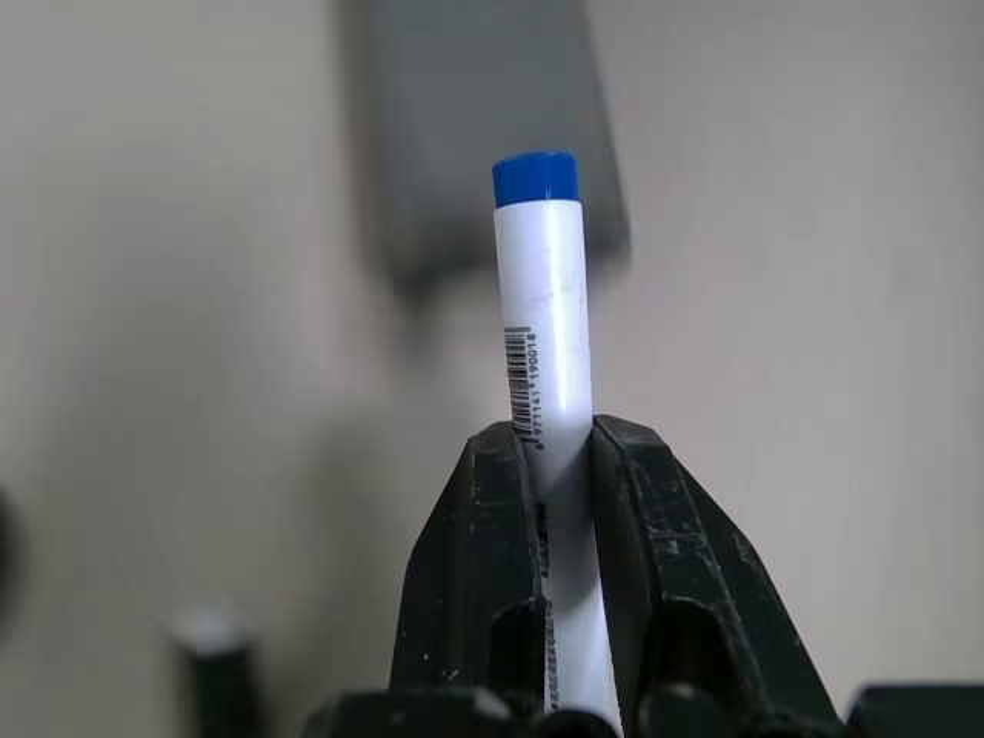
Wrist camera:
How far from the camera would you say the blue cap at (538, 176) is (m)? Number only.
0.089
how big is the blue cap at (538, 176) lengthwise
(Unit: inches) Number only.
0.5
